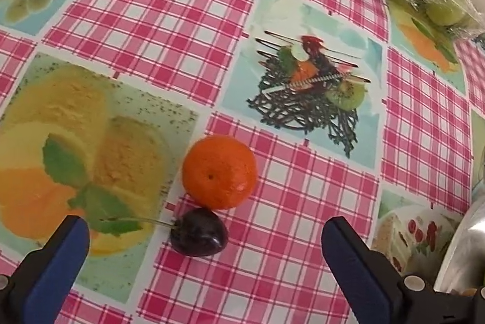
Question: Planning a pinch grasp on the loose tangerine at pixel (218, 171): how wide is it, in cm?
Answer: 3.6

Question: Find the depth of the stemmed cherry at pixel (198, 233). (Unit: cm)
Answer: 13.6

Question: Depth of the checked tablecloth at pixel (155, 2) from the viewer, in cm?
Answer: 20.3

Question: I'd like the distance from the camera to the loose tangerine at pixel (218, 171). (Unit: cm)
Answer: 13.9

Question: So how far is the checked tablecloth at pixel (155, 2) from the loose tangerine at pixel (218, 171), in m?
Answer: 0.135

